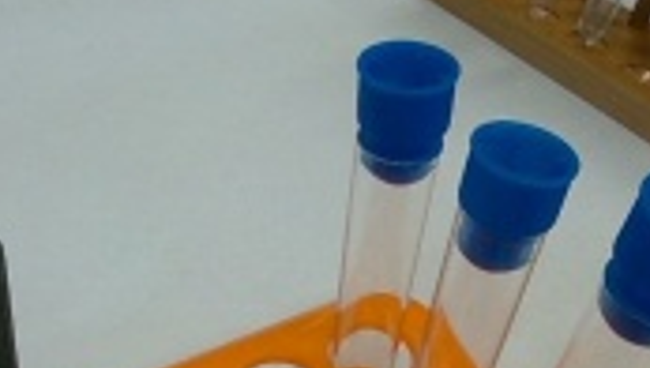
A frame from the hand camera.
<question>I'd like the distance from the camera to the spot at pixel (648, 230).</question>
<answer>Approximately 10.0 cm.</answer>
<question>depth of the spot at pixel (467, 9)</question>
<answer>Approximately 40.3 cm.</answer>
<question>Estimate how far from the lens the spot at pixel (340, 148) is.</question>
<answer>Approximately 31.2 cm.</answer>
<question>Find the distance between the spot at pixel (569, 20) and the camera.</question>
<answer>Approximately 39.2 cm.</answer>
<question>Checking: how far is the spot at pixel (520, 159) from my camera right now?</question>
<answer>Approximately 11.9 cm.</answer>
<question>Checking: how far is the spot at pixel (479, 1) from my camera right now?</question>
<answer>Approximately 39.6 cm.</answer>
